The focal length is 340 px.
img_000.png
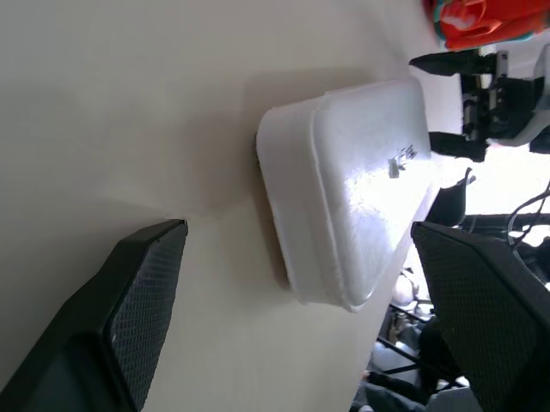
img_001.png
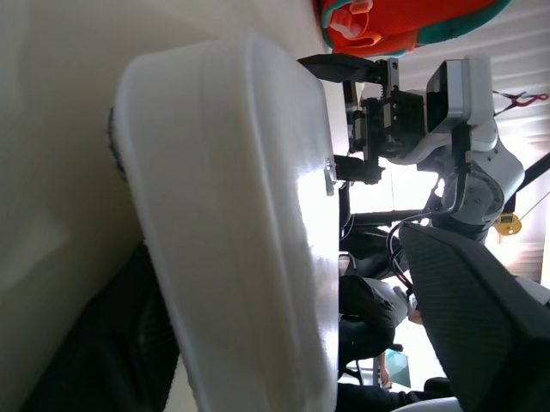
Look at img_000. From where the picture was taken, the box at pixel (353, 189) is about 11.9 centimeters away.
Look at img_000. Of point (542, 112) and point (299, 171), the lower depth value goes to point (299, 171).
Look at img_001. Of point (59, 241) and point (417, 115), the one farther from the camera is point (417, 115).
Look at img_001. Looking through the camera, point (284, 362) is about 6.0 centimeters away.
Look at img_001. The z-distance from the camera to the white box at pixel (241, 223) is 5.6 centimeters.
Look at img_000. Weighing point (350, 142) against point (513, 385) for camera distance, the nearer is point (513, 385).
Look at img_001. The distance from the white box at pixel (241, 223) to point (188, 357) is 3.0 centimeters.
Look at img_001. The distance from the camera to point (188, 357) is 6.4 centimeters.
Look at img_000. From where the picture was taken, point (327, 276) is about 12.2 centimeters away.
